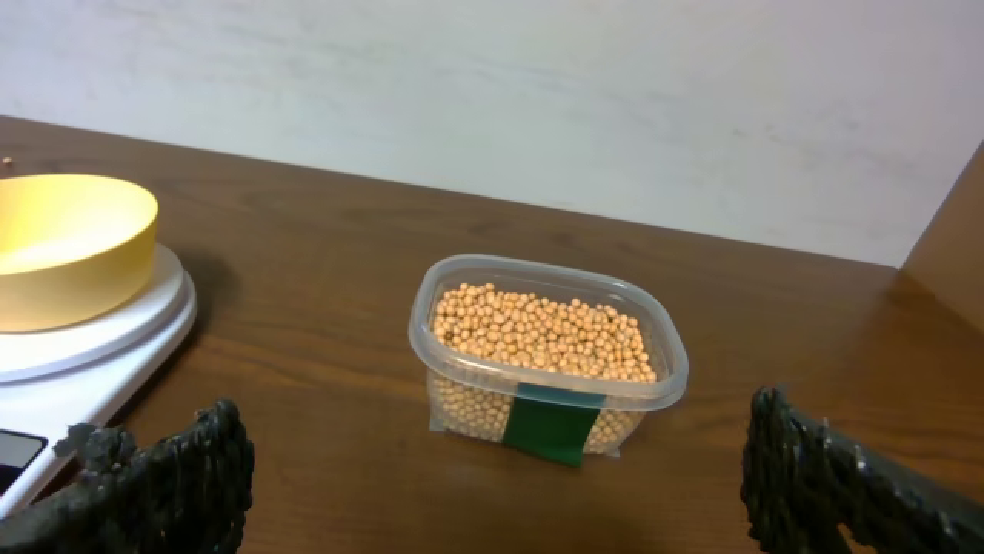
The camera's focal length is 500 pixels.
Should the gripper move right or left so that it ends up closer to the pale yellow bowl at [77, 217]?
Left
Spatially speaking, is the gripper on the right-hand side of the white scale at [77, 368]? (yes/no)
Yes
